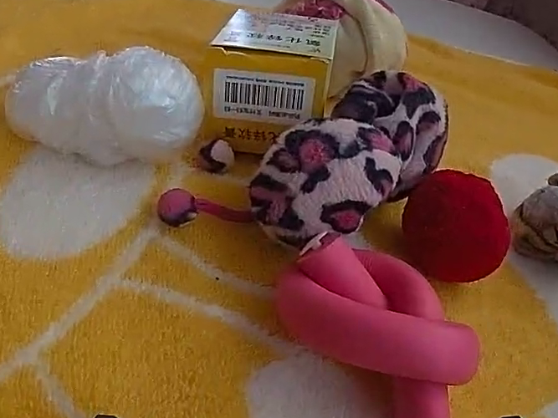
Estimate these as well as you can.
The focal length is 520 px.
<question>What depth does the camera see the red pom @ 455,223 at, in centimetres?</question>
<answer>16.5 centimetres</answer>
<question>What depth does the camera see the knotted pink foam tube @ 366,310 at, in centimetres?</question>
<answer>13.0 centimetres</answer>
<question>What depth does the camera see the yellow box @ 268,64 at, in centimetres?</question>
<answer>16.6 centimetres</answer>
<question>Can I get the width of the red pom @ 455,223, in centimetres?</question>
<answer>3.8 centimetres</answer>
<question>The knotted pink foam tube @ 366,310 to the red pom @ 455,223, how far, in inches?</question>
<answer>2.2 inches</answer>
